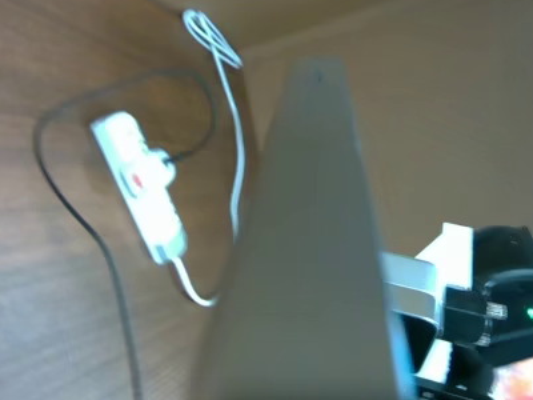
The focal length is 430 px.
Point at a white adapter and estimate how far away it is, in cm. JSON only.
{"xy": [141, 170], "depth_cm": 52.9}
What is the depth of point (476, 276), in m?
0.218
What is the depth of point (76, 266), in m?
0.466
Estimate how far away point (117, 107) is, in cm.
58.9
